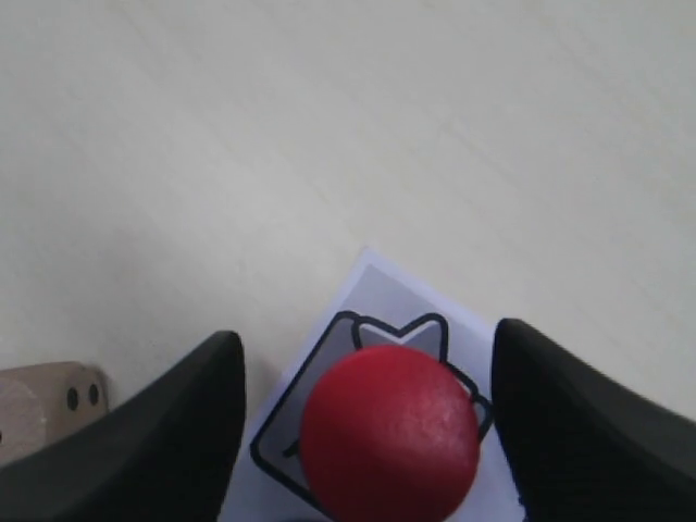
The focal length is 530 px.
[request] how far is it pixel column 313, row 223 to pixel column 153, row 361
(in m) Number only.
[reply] 0.061
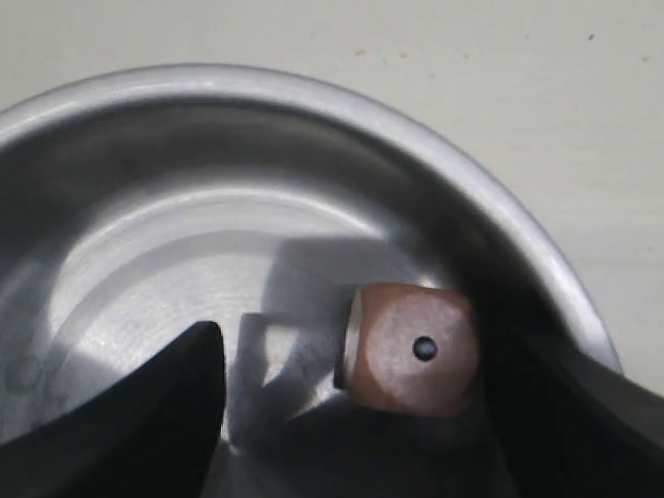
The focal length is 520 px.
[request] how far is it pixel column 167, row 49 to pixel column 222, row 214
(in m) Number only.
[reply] 0.058
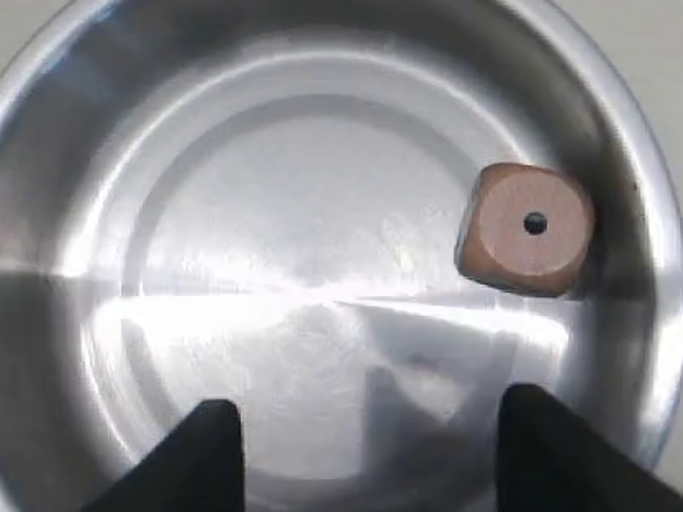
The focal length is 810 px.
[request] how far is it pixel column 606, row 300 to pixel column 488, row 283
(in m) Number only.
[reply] 0.030
